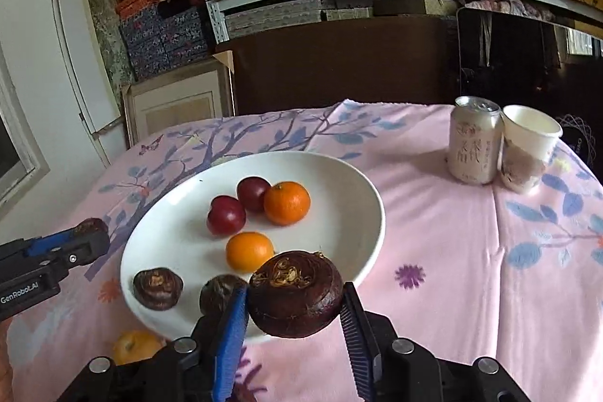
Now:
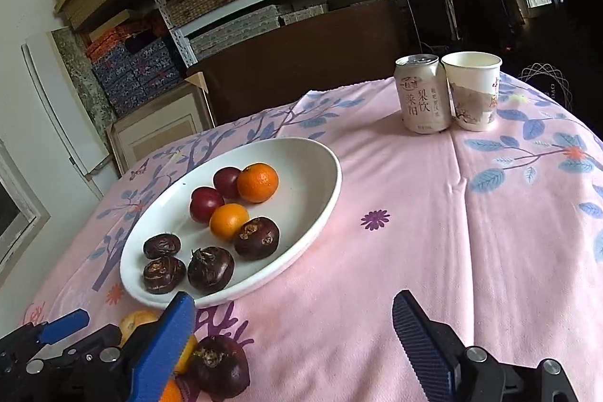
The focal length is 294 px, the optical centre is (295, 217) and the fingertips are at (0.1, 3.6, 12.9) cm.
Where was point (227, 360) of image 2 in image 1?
out of view
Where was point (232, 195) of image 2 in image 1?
[256, 209]
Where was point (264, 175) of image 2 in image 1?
[297, 198]
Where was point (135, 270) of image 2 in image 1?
[135, 275]
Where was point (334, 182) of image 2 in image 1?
[378, 229]
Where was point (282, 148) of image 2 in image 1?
[319, 168]
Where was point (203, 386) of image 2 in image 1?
out of view
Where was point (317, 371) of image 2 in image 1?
out of view
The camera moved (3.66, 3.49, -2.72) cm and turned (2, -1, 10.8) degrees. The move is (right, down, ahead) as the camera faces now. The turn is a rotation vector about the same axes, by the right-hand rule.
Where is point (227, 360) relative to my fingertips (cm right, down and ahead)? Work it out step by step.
Same point in image 1: out of view, so can't triangulate
Depth ≈ 17.2 cm
Right of the camera ≈ -4.4 cm
Down from the camera ≈ 9.3 cm
From the fingertips = (right, down, depth) − fingertips = (-4.4, 9.3, 17.2) − (0.1, 3.6, 12.9) = (-4.5, 5.7, 4.3) cm
Would closing now pinch that exact spot? no
